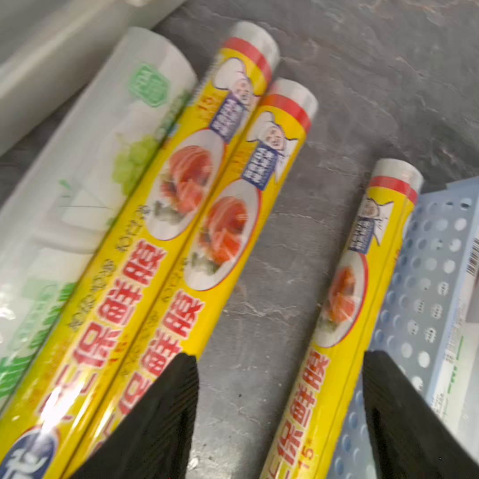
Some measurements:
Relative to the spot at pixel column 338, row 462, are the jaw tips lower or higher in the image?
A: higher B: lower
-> A
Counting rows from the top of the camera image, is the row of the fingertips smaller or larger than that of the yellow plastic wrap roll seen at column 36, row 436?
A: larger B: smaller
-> B
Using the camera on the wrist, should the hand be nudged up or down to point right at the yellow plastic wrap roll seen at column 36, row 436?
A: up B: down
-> B
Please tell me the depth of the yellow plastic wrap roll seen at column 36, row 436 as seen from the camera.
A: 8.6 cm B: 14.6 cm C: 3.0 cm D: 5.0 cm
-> B
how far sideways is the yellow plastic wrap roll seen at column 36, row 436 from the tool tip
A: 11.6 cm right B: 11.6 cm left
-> B
